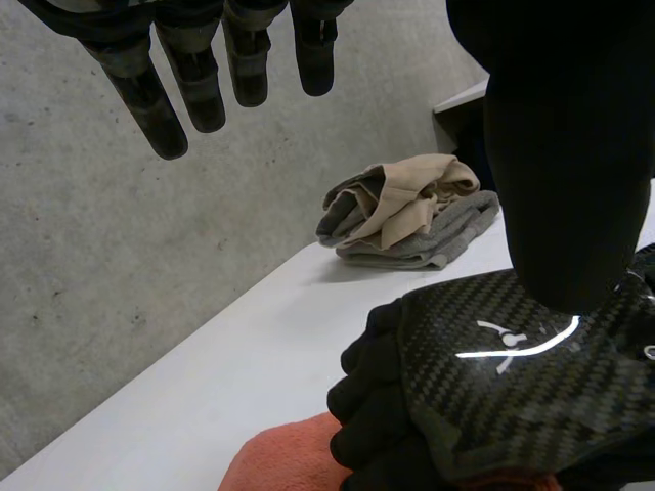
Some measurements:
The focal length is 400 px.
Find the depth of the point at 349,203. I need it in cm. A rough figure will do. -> about 60 cm
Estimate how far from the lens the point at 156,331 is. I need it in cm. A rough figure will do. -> about 65 cm
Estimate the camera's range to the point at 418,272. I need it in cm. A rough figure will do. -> about 56 cm
